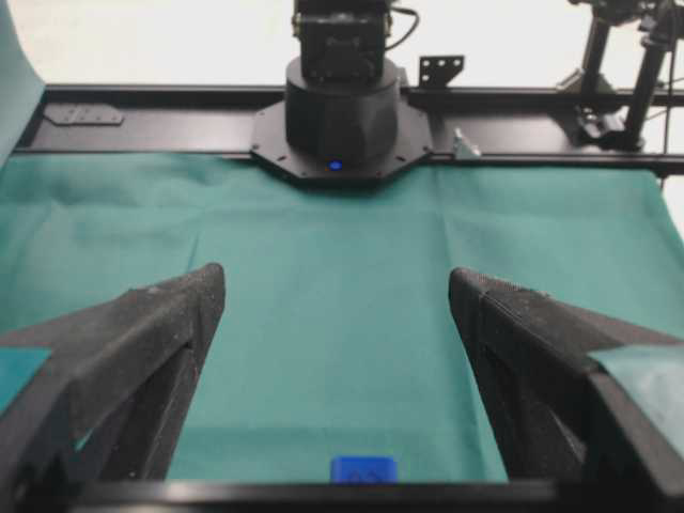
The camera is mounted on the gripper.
The nearer to the camera, of the green cloth at pixel (342,290) and the block at pixel (363,468), is the block.
The nearer to the camera, of the spot at pixel (588,167) and the spot at pixel (408,470), is the spot at pixel (408,470).
The nearer to the camera, of the spot at pixel (75,117) and the spot at pixel (415,435), is the spot at pixel (415,435).
